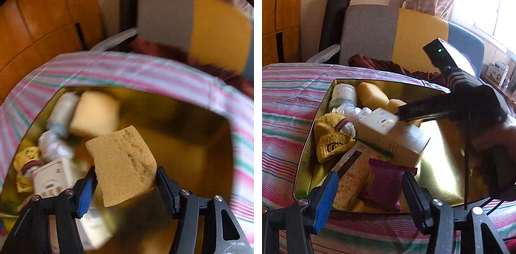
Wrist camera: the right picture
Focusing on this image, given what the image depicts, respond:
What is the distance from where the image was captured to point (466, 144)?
6.14 inches

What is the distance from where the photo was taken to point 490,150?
0.436 ft

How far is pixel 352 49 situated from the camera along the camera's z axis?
887 millimetres

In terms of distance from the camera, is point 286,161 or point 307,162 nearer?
point 307,162

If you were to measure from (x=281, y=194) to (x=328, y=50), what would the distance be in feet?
2.825

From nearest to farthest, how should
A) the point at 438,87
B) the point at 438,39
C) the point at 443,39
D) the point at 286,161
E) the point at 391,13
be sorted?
the point at 438,39, the point at 286,161, the point at 438,87, the point at 391,13, the point at 443,39

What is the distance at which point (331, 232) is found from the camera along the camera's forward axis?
12.1cm

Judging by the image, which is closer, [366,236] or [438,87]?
[366,236]

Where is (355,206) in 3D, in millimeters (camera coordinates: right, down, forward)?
(-38, 97, 152)

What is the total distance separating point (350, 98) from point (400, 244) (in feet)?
0.814

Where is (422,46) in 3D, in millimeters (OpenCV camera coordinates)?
(250, -563, 885)

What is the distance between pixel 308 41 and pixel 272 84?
102.0 centimetres

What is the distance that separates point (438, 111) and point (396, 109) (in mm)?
112

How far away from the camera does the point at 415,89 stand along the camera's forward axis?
33.7 centimetres

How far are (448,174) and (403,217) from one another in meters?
0.110

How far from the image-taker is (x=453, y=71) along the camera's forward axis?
140 mm

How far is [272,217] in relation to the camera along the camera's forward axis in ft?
0.159

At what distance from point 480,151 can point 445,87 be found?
442 millimetres

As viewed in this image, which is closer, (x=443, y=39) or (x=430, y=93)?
(x=430, y=93)

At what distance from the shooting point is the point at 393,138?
7.04 inches

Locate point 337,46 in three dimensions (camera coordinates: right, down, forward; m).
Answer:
(-0.339, -0.566, 0.837)

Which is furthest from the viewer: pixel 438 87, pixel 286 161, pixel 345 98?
pixel 438 87

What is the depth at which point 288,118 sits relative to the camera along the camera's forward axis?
0.802ft
